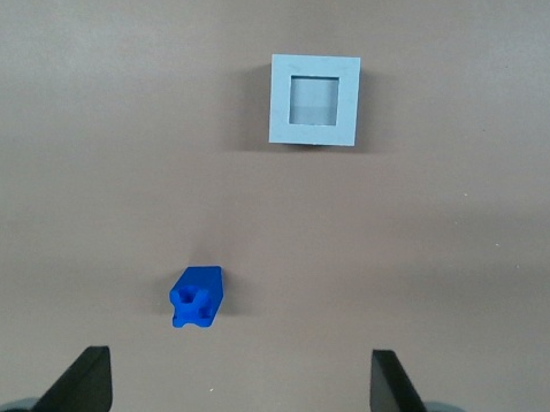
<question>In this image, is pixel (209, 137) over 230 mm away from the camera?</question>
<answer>yes</answer>
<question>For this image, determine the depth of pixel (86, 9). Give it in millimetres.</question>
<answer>roughly 519 mm</answer>
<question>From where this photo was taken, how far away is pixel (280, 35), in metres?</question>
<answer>roughly 0.519 m</answer>
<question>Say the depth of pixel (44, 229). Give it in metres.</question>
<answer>roughly 0.575 m</answer>
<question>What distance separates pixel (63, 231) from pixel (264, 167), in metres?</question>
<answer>roughly 0.274 m</answer>
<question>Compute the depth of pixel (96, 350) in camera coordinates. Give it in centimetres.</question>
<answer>roughly 15.5 cm</answer>
